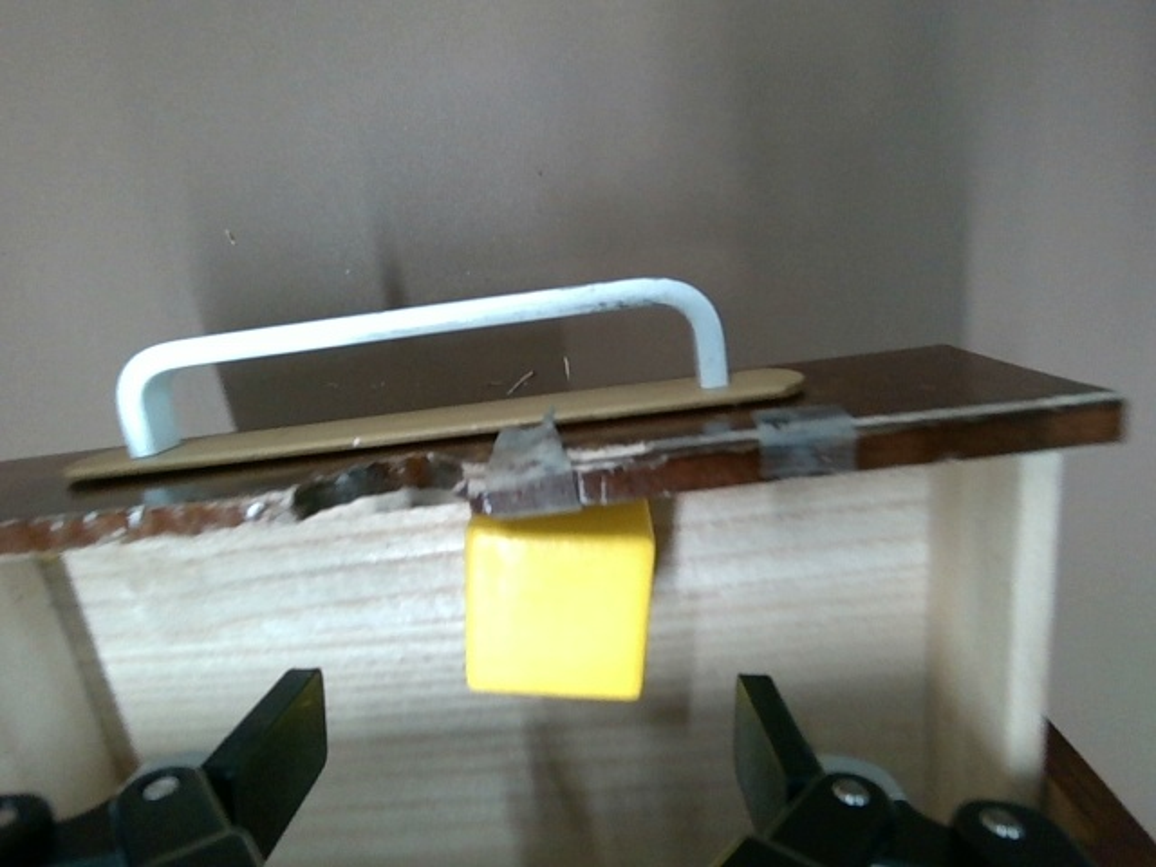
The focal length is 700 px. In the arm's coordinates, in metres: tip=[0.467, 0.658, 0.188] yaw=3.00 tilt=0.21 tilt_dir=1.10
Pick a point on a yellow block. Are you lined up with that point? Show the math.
Yellow block: pixel (560, 582)
Where the gripper would land: (548, 623)
Error right in the picture ≈ 0.003 m
Error up in the picture ≈ 0.013 m
Picture right, in the arm's axes = (cos(yaw), sin(yaw)) = (cos(3.00), sin(3.00)) = (-0.990, 0.141)
Picture up, in the arm's axes = (-sin(yaw), cos(yaw)) = (-0.141, -0.990)
Move = error right · picture right + error up · picture up = 0.003 · (-0.990, 0.141) + 0.013 · (-0.141, -0.990) = (-0.005, -0.012) m
Goal = tip + move = (0.467, 0.658) + (-0.005, -0.012) = (0.462, 0.646) m
Distance to move = √((-0.005)² + (-0.012)²) = 0.013 m
Lined up (within 0.02 m)? 0.013 < 0.02, so yes
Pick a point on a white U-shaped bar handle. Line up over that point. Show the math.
White U-shaped bar handle: pixel (147, 410)
Where the gripper would land: (548, 623)
Error right in the picture ≈ -0.115 m
Error up in the picture ≈ 0.055 m
Picture right, in the arm's axes = (cos(yaw), sin(yaw)) = (cos(3.00), sin(3.00)) = (-0.990, 0.141)
Picture up, in the arm's axes = (-sin(yaw), cos(yaw)) = (-0.141, -0.990)
Move = error right · picture right + error up · picture up = -0.115 · (-0.990, 0.141) + 0.055 · (-0.141, -0.990) = (0.106, -0.071) m
Goal = tip + move = (0.467, 0.658) + (0.106, -0.071) = (0.573, 0.587) m
Distance to move = √(0.106² + (-0.071)²) = 0.128 m
Lined up to begin with (within 0.02 m)? 0.128 ≥ 0.02, so no
